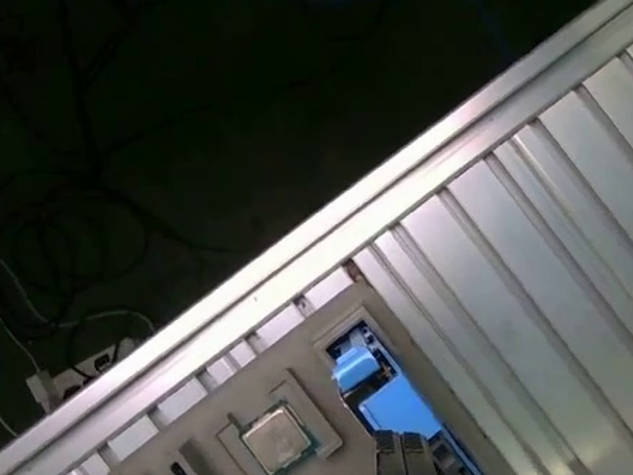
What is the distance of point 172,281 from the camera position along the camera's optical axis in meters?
1.209

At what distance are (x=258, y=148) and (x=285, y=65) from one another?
190 millimetres

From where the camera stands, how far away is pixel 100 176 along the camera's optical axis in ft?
4.023

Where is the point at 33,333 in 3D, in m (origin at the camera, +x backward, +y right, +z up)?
(-1.228, -0.598, -0.204)

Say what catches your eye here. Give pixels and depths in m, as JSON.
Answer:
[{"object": "disk", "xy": [403, 408], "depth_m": 0.206}, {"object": "chip", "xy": [275, 436], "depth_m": 0.343}]

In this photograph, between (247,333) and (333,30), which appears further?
(333,30)

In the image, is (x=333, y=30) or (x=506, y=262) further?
(x=333, y=30)

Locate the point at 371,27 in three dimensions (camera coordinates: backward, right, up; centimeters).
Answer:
(-121.2, 12.1, 45.8)

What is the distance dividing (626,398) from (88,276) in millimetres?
1110

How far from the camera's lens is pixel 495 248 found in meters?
0.363

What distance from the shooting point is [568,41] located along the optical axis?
36.6 cm

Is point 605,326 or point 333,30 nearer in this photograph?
point 605,326

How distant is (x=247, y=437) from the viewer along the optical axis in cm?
34.4

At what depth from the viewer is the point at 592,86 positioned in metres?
0.366

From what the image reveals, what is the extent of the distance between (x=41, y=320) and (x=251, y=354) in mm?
1023

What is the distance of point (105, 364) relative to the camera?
119.8 centimetres

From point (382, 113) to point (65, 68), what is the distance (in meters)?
0.685

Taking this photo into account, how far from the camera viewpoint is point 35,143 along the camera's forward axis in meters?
1.238
